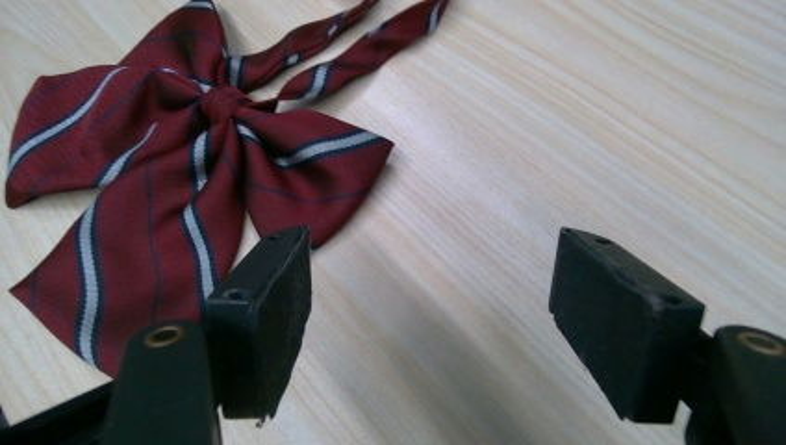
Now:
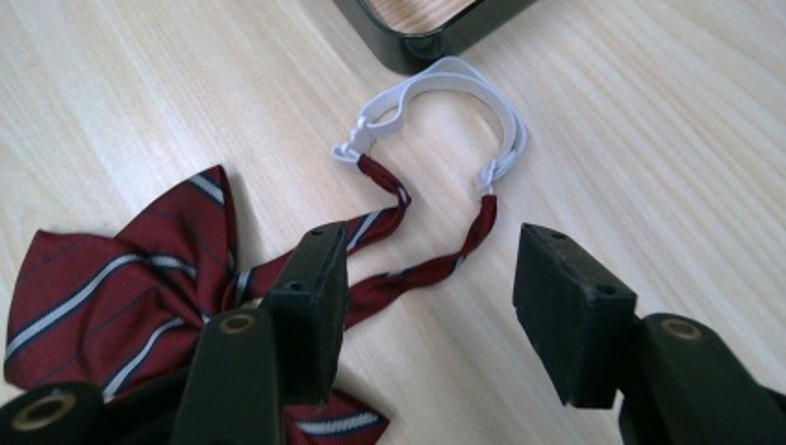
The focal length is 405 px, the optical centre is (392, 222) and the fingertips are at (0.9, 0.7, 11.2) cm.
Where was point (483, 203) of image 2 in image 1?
out of view
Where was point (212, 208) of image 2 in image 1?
[205, 17]
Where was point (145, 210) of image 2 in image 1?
[142, 40]
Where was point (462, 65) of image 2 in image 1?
out of view
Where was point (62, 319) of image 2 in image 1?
[62, 132]
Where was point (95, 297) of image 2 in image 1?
[93, 107]
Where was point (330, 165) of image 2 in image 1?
out of view
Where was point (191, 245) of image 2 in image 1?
[186, 52]
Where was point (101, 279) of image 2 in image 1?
[98, 92]
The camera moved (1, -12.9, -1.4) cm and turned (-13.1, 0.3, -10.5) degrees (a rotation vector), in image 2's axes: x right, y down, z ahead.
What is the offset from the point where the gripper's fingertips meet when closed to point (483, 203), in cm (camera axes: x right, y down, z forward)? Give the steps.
Same point in image 1: out of view, so can't triangulate
Depth ≈ 16.1 cm
Right of the camera = (x - centre x) * depth / focal length = (483 - 392) * 16.1 / 405 = 3.6 cm
Down from the camera = (y - centre y) * depth / focal length = (203 - 222) * 16.1 / 405 = -0.8 cm
Offset = (right, down, depth) - fingertips = (3.6, -0.8, 16.1) - (0.9, 0.7, 11.2) = (2.7, -1.5, 4.9) cm
Between the fingers? no
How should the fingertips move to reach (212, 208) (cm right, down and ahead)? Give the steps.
Same point in image 1: (205, 17)
Lens distortion: small
Corrected for the turn = (205, 17) rotated by (13.1, -0.3, 10.5) degrees = (226, -157)
Disparity in y = -157 - 208 = -365 px
Pixels from centre = -157 - 222 = -379 px
Depth = (focal length * move down - pixels from centre * move ahead) / disparity = (405 * (-12.9) - (-379) * (-1.4)) / (-365) = (-5224.5 - 530.6) / (-365) = -5755.1 / (-365) = 15.8 cm
Right of the camera = (x - centre x) * depth / focal length = (212 - 392) * 15.8 / 405 = -7.0 cm
Down from the camera = (y - centre y) * depth / focal length = (208 - 222) * 15.8 / 405 = -0.5 cm
Offset = (right, down, depth) - fingertips = (-7.0, -0.5, 15.8) - (0.9, 0.7, 11.2) = (-7.9, -1.2, 4.6) cm
Between the fingers? no
